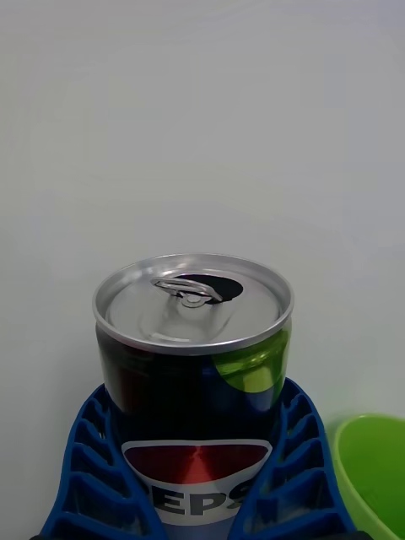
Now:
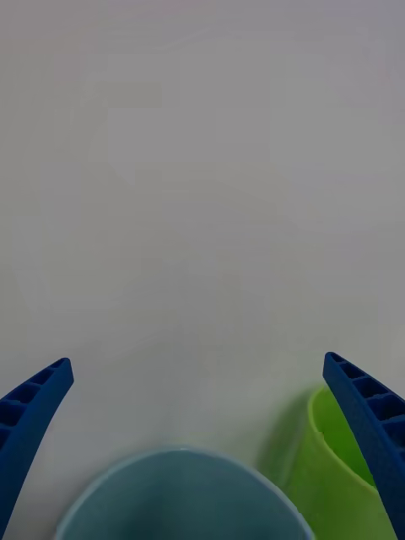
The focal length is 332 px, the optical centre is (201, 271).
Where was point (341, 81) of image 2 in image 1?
[369, 103]
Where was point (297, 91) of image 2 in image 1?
[322, 115]
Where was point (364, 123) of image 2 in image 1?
[395, 145]
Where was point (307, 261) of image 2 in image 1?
[333, 289]
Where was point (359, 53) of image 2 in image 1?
[388, 73]
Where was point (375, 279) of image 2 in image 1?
out of view
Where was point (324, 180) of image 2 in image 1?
[351, 205]
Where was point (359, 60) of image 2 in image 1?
[389, 80]
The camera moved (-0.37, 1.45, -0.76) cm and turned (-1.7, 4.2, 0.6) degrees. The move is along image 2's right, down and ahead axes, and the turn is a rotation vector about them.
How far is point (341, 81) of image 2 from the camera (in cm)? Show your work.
Same point in image 1: (369, 103)
Lens distortion: small
With the camera's turn undone = (369, 103) rotated by (1.7, -4.2, -0.6) degrees = (340, 95)
Disparity in y = 95 - 81 = 14 px
Pixels from centre = 95 - 271 = -176 px
Depth = (focal length × move down - pixels from centre × move ahead) / disparity = (332 × 1.45 - (-176) × (-0.76)) / 14 = (481.4 - 133.76) / 14 = 347.64 / 14 = 24.8 cm
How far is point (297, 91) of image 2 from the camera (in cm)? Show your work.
Same point in image 1: (322, 115)
Lens distortion: small
With the camera's turn undone = (322, 115) rotated by (1.7, -4.2, -0.6) degrees = (295, 106)
Disparity in y = 106 - 91 = 15 px
Pixels from centre = 106 - 271 = -165 px
Depth = (focal length × move down - pixels from centre × move ahead) / disparity = (332 × 1.45 - (-165) × (-0.76)) / 15 = (481.4 - 125.4) / 15 = 356 / 15 = 23.7 cm
